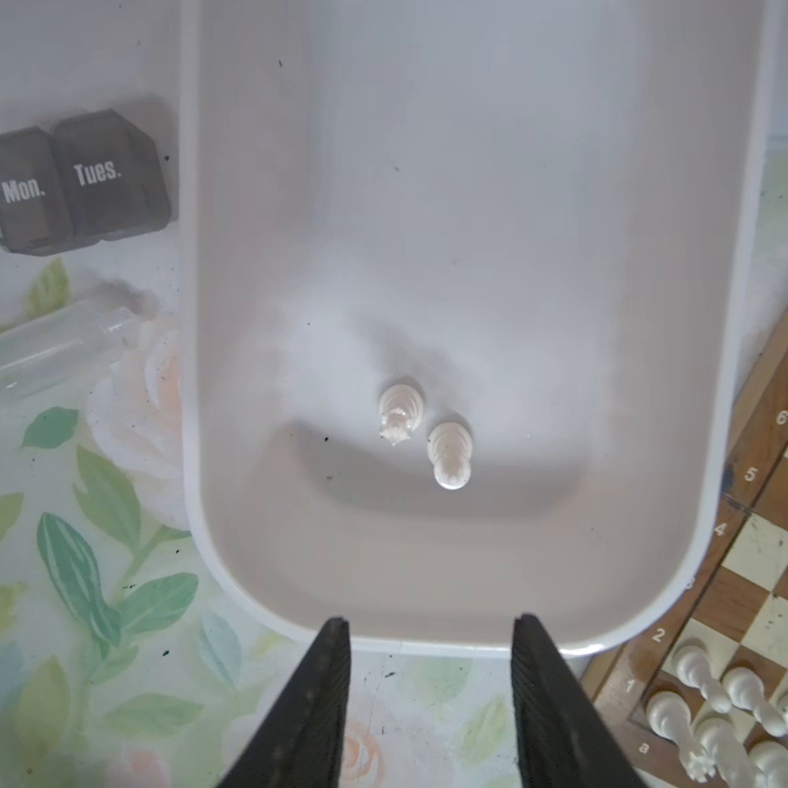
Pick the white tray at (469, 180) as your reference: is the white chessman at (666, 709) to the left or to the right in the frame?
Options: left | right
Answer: right
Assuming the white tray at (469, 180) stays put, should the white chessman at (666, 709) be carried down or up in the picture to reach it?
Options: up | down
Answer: up
